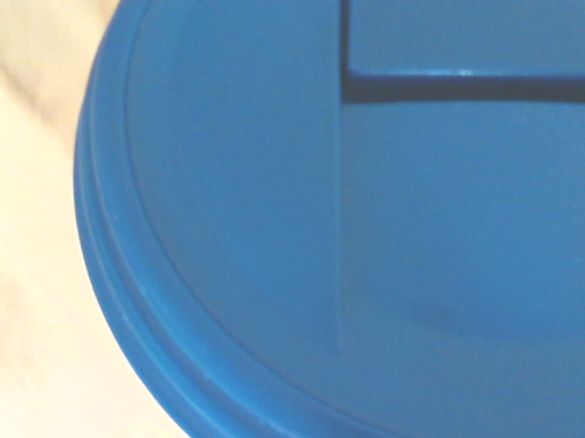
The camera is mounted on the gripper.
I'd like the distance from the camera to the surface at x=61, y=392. Roughly 0.372 metres
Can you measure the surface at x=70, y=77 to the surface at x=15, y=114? Roughly 0.032 metres
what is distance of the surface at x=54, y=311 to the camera Roughly 0.363 metres
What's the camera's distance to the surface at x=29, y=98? Roughly 0.340 metres
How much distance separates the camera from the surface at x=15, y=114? Roughly 0.340 metres
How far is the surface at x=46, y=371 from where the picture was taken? Roughly 0.368 metres
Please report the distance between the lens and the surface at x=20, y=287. Roughly 0.356 metres
